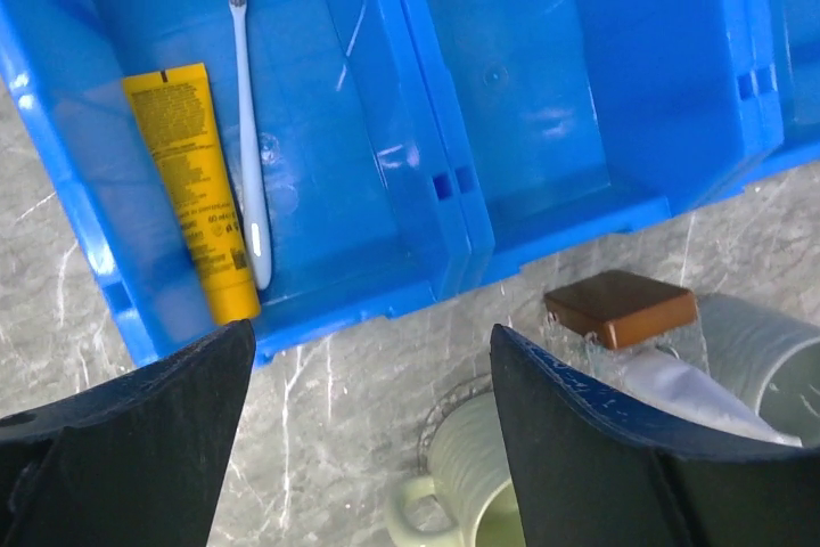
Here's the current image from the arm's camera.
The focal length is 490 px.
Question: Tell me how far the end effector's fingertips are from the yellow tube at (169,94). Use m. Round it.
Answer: 0.21 metres

